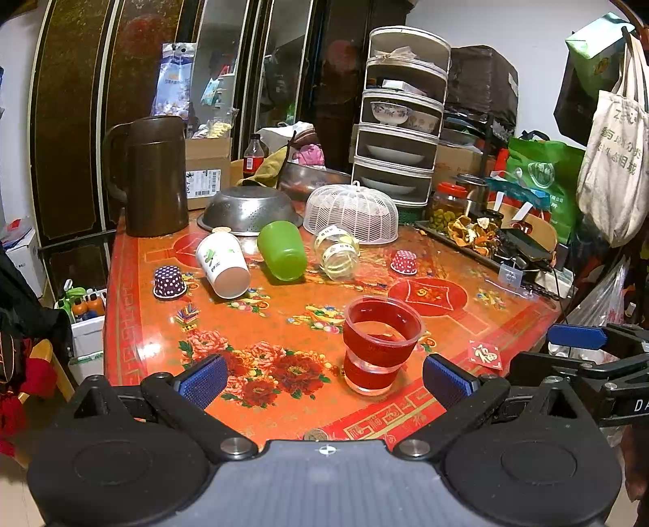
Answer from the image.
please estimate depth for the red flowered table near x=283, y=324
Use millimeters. 364 millimeters
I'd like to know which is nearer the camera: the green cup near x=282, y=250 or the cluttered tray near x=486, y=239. the green cup
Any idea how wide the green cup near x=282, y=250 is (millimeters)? 63 millimeters
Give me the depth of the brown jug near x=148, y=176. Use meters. 0.510 meters
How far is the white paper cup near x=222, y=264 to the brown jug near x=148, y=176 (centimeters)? 33.4 centimeters
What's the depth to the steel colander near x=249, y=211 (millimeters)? 617 millimeters
